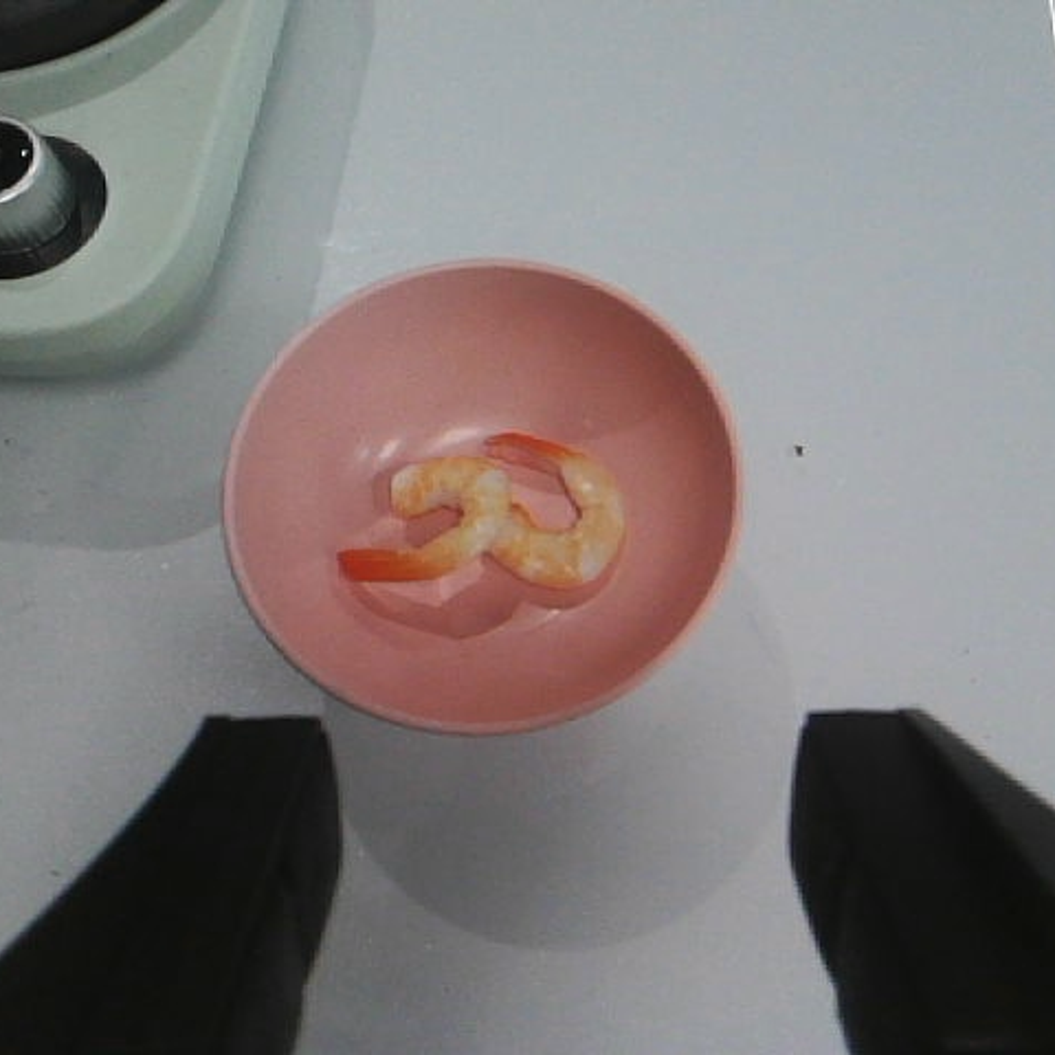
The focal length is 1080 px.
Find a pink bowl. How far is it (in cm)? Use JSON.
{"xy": [442, 357], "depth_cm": 32.3}
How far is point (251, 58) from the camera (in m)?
0.352
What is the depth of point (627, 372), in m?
0.314
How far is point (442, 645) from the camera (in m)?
0.315
